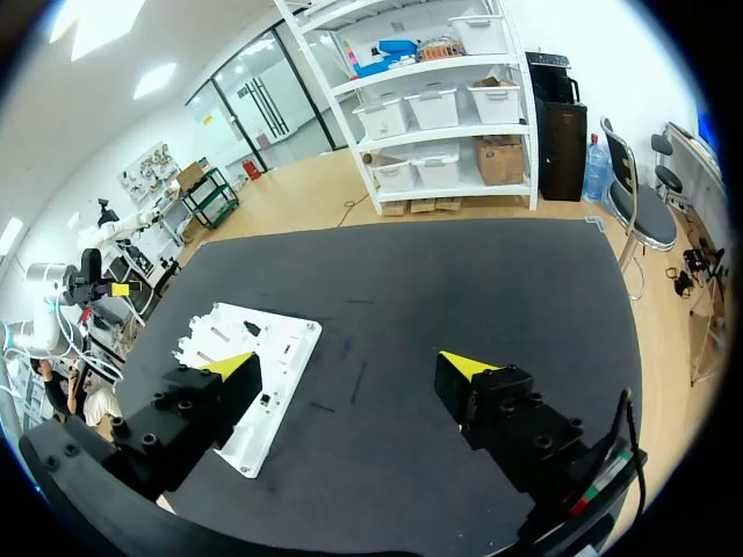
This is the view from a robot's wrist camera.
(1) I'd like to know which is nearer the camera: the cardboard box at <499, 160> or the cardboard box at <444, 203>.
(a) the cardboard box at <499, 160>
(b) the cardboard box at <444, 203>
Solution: (a) the cardboard box at <499, 160>
